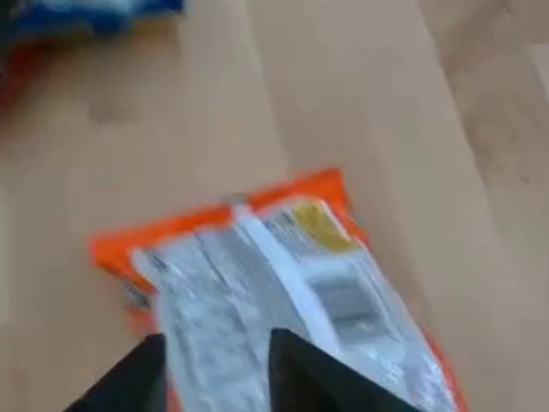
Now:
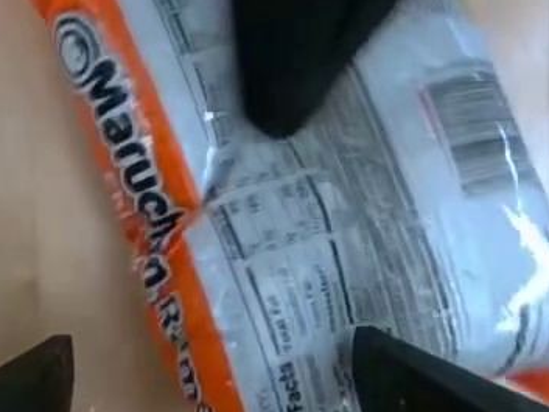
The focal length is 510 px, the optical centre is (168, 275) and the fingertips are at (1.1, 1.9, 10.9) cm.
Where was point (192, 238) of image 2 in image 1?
[178, 384]
